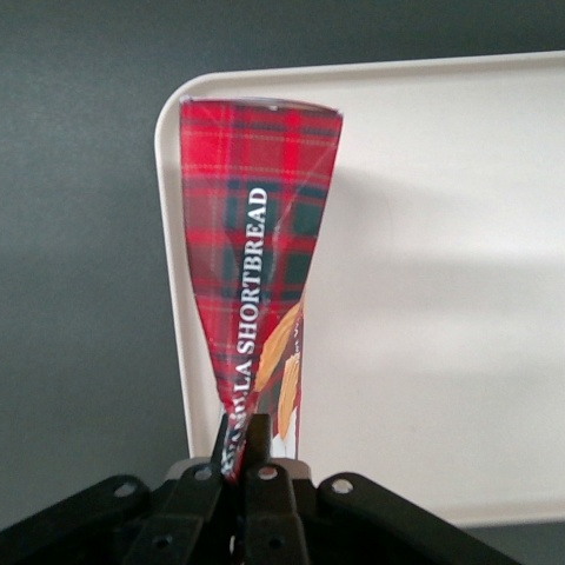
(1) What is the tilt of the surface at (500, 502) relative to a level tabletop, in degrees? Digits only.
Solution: 2
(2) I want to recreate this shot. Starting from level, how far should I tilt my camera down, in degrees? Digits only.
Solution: 80
